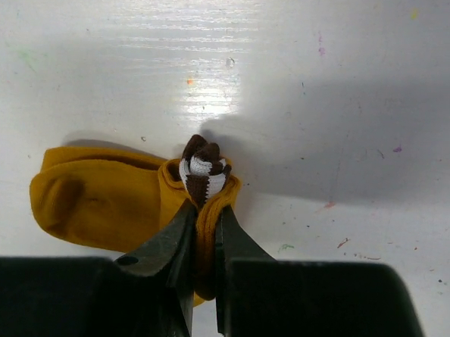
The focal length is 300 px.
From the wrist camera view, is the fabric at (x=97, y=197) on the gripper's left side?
Yes

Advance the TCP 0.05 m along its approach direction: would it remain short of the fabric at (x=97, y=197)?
No

